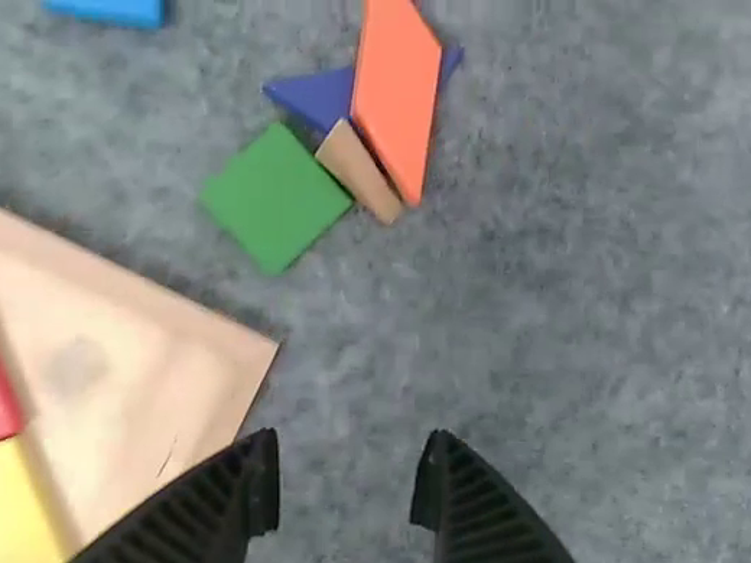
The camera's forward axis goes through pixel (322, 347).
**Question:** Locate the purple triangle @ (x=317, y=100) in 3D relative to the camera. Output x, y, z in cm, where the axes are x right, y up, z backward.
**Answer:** (-0.1, 7.9, -20.9)

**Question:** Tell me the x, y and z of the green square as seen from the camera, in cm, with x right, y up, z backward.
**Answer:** (-1.4, 4.8, -20.8)

